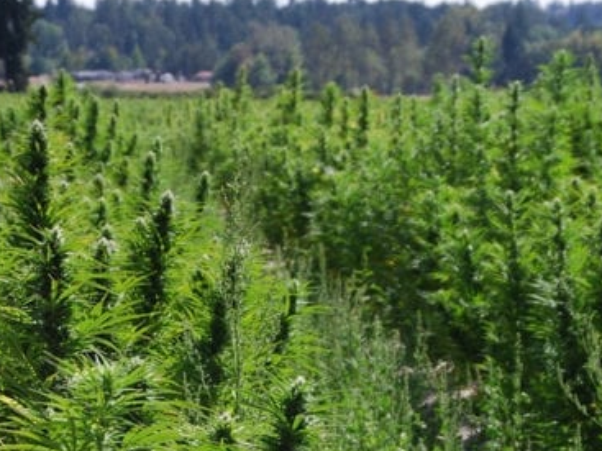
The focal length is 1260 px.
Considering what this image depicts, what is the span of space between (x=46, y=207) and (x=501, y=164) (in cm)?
550

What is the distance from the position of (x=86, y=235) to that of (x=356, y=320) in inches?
122

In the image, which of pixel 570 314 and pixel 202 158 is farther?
pixel 202 158

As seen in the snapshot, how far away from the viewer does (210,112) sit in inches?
779

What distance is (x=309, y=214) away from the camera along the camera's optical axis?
11597 mm

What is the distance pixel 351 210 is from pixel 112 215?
4.45 m

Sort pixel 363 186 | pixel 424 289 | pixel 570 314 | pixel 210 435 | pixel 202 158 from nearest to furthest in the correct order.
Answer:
pixel 210 435 < pixel 570 314 < pixel 424 289 < pixel 363 186 < pixel 202 158

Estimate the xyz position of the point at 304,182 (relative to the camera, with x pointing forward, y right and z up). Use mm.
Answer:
(12395, 22, 415)

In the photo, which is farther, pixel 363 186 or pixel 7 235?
pixel 363 186

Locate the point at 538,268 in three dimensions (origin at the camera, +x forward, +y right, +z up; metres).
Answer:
(6.39, 1.15, -0.21)

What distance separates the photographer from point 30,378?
148 inches

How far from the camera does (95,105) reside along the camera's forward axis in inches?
503

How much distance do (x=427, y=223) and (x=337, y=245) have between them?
104 inches

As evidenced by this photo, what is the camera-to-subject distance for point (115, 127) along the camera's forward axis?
46.8 ft

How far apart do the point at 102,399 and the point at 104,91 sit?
67017 mm

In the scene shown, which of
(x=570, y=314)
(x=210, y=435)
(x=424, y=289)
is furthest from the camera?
(x=424, y=289)

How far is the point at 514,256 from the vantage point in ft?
21.4

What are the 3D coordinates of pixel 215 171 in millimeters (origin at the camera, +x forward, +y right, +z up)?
(15053, -1021, 647)

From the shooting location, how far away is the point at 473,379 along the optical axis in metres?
7.65

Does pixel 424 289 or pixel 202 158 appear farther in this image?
pixel 202 158

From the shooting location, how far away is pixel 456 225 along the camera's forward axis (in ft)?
25.8

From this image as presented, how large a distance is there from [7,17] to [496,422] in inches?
2275

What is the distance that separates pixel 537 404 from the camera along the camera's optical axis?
19.5ft
